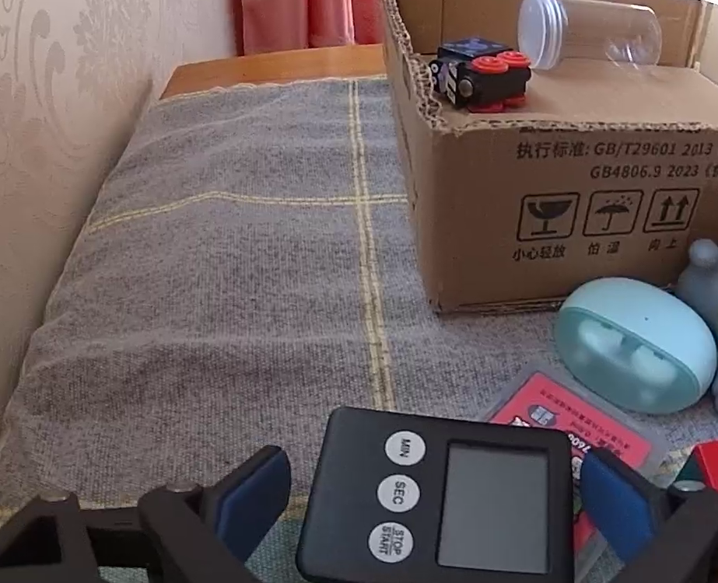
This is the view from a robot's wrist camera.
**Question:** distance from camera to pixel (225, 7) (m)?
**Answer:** Looks like 0.740 m.

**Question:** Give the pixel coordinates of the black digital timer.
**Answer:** (444, 505)

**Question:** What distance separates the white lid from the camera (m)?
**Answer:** I'd estimate 0.332 m.

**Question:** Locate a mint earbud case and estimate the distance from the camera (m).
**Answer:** (635, 346), 0.174 m

